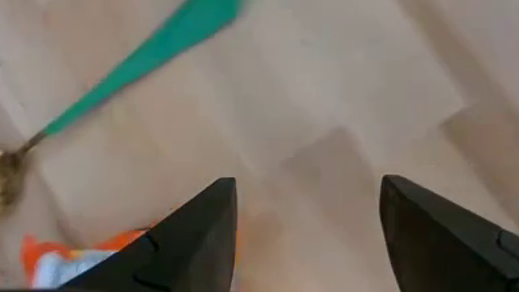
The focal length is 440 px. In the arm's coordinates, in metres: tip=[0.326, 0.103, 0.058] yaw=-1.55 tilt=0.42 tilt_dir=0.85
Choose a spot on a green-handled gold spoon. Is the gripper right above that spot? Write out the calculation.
Green-handled gold spoon: at (148, 55)
Where the gripper would land: (357, 162)
Error right in the image ≈ -0.090 m
Error up in the image ≈ 0.043 m
Image right, in the arm's axes = (cos(yaw), sin(yaw)) = (cos(-1.55), sin(-1.55)) = (0.021, -1.000)
Image up, in the arm's axes = (-sin(yaw), cos(yaw)) = (1.000, 0.021)
Move = error right × image right + error up × image up = -0.090 × (0.021, -1.000) + 0.043 × (1.000, 0.021) = (0.041, 0.091) m
Goal = tip + move = (0.326, 0.103) + (0.041, 0.091) = (0.367, 0.194) m
Length of the move = √(0.041² + 0.091²) = 0.100 m
Lined up (within 0.02 m)? 0.100 ≥ 0.02, so no
